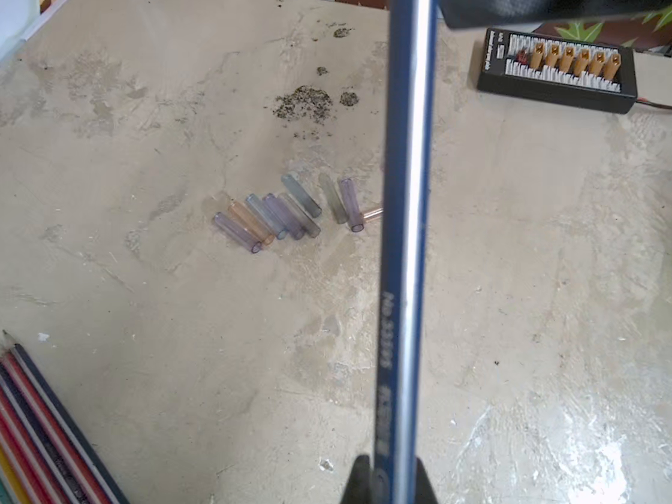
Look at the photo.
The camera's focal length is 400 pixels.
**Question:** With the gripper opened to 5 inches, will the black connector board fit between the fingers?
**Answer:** Yes.

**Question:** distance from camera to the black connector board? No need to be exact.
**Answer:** 15 inches.

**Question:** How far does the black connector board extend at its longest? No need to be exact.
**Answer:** 6 inches.

